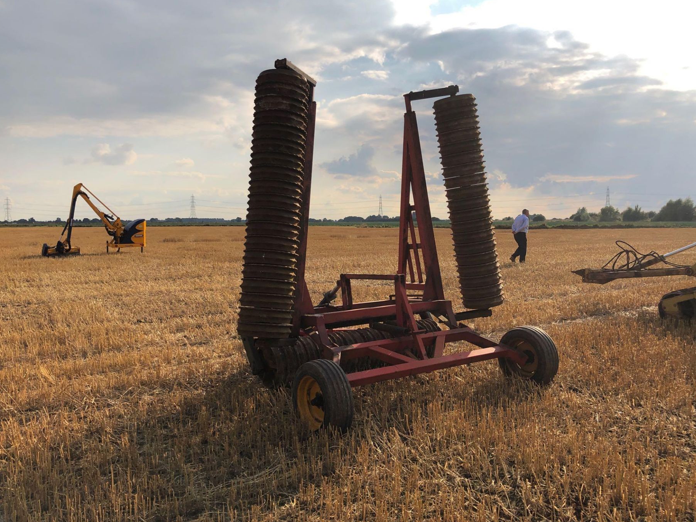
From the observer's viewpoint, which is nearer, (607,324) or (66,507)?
(66,507)

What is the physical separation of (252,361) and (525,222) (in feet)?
48.7

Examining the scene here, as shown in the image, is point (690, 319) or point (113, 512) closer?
point (113, 512)

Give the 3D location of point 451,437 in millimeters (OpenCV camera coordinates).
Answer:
(877, 1498, 4286)

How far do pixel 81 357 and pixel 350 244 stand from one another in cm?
2825

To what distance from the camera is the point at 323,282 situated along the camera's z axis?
601 inches

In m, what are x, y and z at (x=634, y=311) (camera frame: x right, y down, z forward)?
(6.04, 1.06, 10.61)

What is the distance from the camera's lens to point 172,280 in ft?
51.8

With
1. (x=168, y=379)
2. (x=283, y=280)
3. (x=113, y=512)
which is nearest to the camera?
(x=113, y=512)

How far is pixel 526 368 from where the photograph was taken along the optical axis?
18.7 ft

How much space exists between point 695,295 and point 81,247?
3150 centimetres

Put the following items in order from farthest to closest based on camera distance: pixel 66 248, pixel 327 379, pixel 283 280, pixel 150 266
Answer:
pixel 66 248, pixel 150 266, pixel 283 280, pixel 327 379

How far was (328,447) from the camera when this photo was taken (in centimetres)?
408

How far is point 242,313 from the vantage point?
17.9ft

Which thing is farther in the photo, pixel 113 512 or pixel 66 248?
pixel 66 248

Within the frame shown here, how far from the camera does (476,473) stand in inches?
146

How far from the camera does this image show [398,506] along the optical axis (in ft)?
10.9

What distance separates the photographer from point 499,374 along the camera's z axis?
6.05m

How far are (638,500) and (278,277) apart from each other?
3594mm

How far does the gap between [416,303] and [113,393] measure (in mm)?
3722

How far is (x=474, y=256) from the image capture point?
634 centimetres

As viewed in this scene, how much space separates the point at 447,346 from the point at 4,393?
5844mm

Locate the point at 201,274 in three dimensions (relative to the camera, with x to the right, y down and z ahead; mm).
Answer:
(-4943, 443, 17113)
